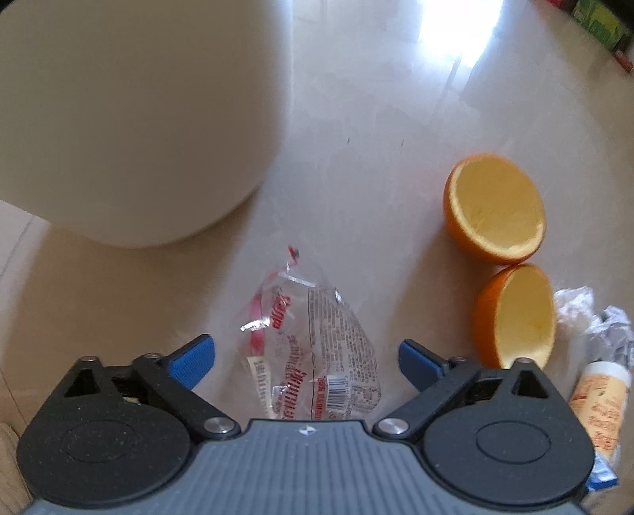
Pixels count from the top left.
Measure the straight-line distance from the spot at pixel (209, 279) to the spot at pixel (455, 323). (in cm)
Approximately 17.7 cm.
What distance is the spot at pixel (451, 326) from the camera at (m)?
Approximately 0.184 m.
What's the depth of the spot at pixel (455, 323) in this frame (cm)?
Approximately 18.4 cm.
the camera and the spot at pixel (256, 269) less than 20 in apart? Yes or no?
Yes.
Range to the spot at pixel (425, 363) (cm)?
Approximately 10.0 cm.
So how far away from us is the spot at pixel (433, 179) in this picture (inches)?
Approximately 8.2 in.
